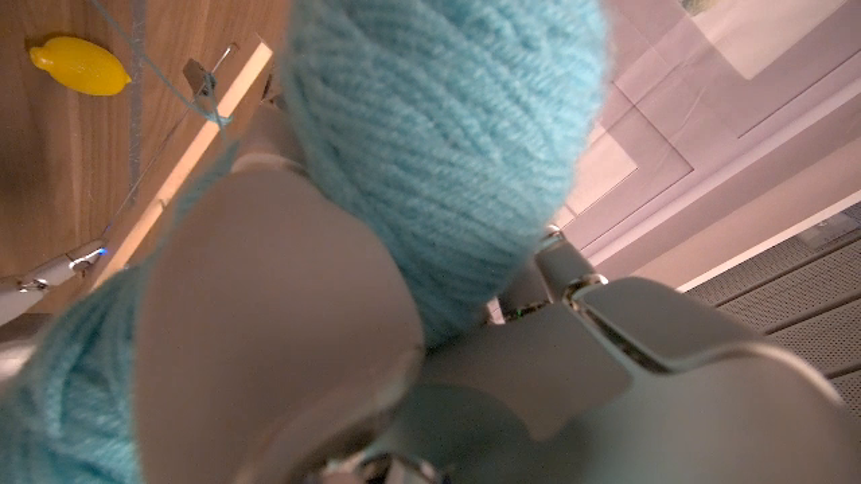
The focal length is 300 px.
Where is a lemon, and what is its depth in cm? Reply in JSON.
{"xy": [82, 66], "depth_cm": 39.9}
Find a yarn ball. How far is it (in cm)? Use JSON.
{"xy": [444, 89], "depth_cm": 6.8}
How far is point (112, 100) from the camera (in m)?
0.478
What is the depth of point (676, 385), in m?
0.048
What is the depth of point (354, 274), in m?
0.066
